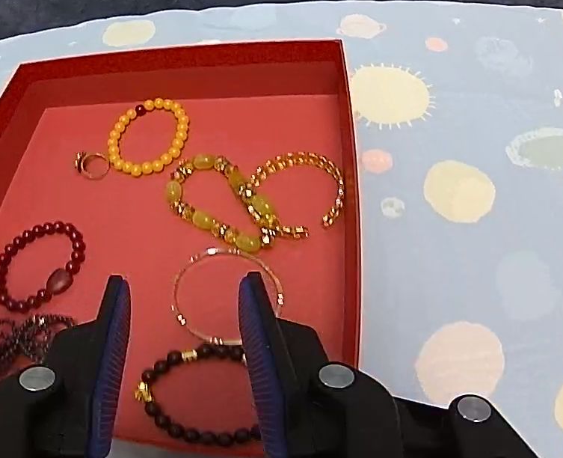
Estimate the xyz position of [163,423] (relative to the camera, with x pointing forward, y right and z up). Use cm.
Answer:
(20.9, -5.3, -9.7)

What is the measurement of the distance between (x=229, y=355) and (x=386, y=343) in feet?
0.26

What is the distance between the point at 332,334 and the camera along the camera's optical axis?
0.23 metres

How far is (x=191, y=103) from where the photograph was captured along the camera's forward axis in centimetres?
32.5

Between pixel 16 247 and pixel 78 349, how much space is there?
219 mm

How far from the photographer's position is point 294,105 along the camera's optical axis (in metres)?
0.32

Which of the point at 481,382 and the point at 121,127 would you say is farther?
the point at 121,127

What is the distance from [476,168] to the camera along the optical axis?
283 mm

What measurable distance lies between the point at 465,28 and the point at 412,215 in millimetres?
205

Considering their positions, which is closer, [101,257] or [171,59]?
[101,257]

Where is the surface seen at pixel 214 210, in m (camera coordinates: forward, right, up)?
(0.277, -0.040, 0.011)

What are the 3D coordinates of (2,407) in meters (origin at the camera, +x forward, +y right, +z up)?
(0.065, -0.046, -0.032)

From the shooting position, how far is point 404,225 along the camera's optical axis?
26.6cm

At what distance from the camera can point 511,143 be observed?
291 mm

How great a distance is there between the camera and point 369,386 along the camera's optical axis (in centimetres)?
8.3

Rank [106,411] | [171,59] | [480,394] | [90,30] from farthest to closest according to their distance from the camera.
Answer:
[90,30], [171,59], [480,394], [106,411]

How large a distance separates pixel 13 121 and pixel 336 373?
312mm

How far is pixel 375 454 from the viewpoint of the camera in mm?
67

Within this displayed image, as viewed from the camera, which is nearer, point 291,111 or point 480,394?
point 480,394

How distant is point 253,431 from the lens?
0.675ft

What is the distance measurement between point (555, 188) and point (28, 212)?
1.171ft

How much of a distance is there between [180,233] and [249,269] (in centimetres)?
4.8

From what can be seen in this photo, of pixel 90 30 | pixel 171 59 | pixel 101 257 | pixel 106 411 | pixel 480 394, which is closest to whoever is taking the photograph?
pixel 106 411
